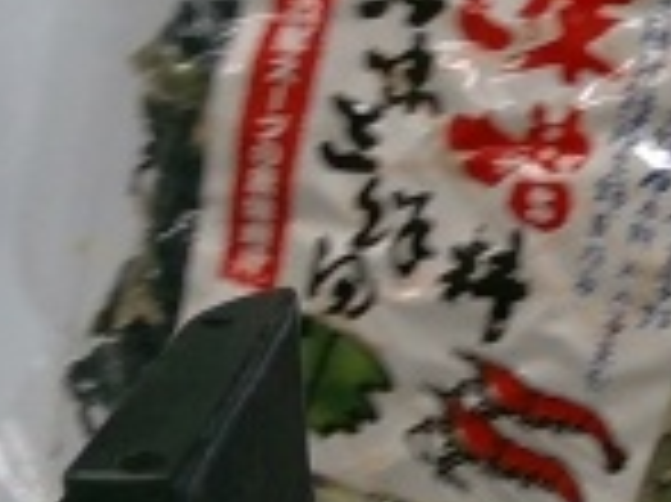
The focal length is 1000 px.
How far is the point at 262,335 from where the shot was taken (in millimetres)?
93

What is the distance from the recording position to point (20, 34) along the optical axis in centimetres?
44.2

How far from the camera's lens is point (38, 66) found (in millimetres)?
427

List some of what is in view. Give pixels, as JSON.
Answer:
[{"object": "seaweed bag", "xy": [540, 152]}]

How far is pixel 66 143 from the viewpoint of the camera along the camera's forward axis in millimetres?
391

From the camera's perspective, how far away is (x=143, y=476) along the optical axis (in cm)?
6.9

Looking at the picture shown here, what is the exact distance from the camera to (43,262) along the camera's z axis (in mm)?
347
